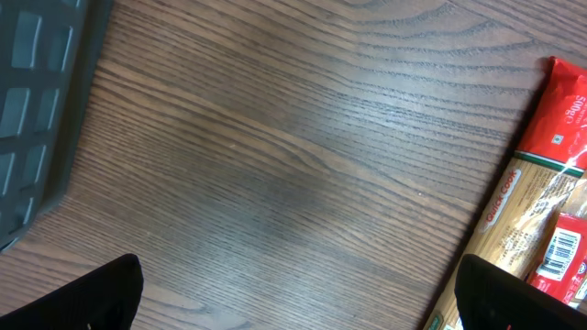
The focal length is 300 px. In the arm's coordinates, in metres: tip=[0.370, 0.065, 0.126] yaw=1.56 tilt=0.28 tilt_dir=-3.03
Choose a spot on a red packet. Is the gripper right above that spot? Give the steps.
Red packet: pixel (557, 276)
Going straight down, the gripper lands at: (299, 179)
Offset right in the picture ≈ 0.167 m
Offset up in the picture ≈ -0.050 m
Picture right, in the arm's axes = (cos(yaw), sin(yaw)) = (cos(1.56), sin(1.56)) = (0.011, 1.000)
Picture up, in the arm's axes = (-sin(yaw), cos(yaw)) = (-1.000, 0.011)
Move = offset right * picture right + offset up * picture up = 0.167 * (0.011, 1.000) + (-0.050) * (-1.000, 0.011) = (0.052, 0.166) m
Goal = tip + move = (0.370, 0.065) + (0.052, 0.166) = (0.422, 0.231) m
Distance to move = sqrt(0.052^2 + 0.166^2) = 0.174 m
Lined up (within 0.02 m)? 0.174 >= 0.02, so no
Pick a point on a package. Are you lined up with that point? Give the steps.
Package: pixel (547, 165)
Going straight down, the gripper lands at: (299, 179)
Offset right in the picture ≈ 0.165 m
Offset up in the picture ≈ 0.018 m
Picture right, in the arm's axes = (cos(yaw), sin(yaw)) = (cos(1.56), sin(1.56)) = (0.011, 1.000)
Picture up, in the arm's axes = (-sin(yaw), cos(yaw)) = (-1.000, 0.011)
Move = offset right * picture right + offset up * picture up = 0.165 * (0.011, 1.000) + 0.018 * (-1.000, 0.011) = (-0.016, 0.165) m
Goal = tip + move = (0.370, 0.065) + (-0.016, 0.165) = (0.354, 0.230) m
Distance to move = sqrt((-0.016)^2 + 0.165^2) = 0.166 m
Lined up (within 0.02 m)? 0.166 >= 0.02, so no
